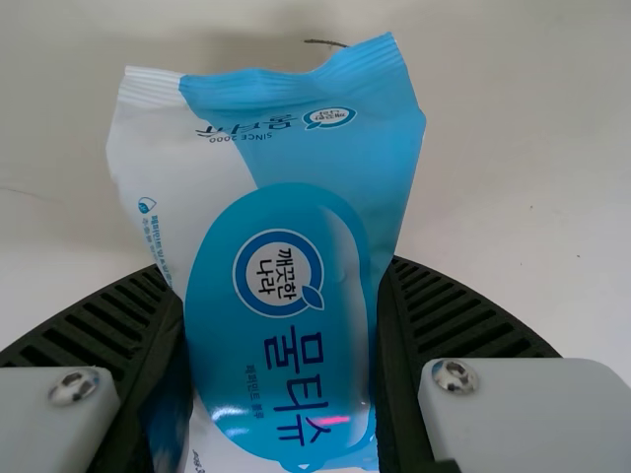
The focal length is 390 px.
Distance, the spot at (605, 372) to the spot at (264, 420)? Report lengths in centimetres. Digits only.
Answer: 7.1
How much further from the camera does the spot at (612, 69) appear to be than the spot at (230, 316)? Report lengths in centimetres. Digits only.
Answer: 7.5
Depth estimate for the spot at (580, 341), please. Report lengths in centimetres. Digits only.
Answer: 18.3
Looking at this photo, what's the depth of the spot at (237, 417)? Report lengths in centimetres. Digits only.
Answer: 9.3
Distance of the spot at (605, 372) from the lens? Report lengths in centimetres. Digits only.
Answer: 6.4
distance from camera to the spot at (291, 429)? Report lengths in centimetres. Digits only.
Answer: 9.4
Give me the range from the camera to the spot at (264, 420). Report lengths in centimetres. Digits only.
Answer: 9.3
